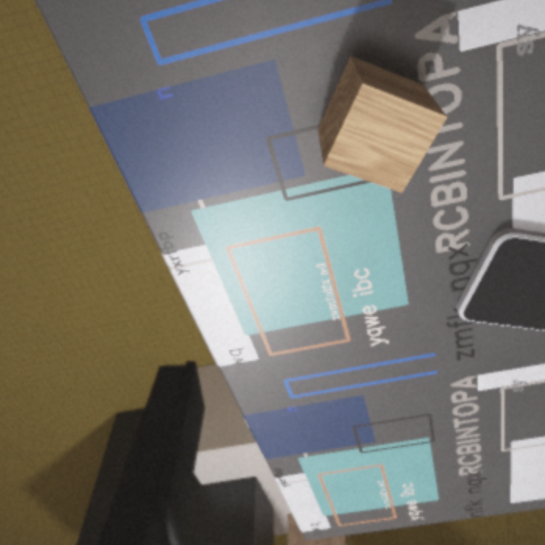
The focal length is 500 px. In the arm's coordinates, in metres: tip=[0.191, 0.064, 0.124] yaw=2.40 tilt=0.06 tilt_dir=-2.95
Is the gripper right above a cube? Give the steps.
Cube: pixel (378, 125)
Where the gripper would land: (348, 129)
Error right in the image: about 0.013 m
Error up in the image: about 0.002 m
Image right, in the arm's axes = (cos(yaw), sin(yaw)) = (cos(2.40), sin(2.40)) = (-0.737, 0.675)
Image up, in the arm's axes = (-sin(yaw), cos(yaw)) = (-0.675, -0.737)
Move = error right * image right + error up * image up = 0.013 * (-0.737, 0.675) + 0.002 * (-0.675, -0.737) = (-0.011, 0.007) m
New position = tip + move = (0.191, 0.064) + (-0.011, 0.007) = (0.180, 0.071) m
Distance to move = sqrt((-0.011)^2 + 0.007^2) = 0.013 m
Lined up (within 0.02 m)? 0.013 < 0.02, so yes
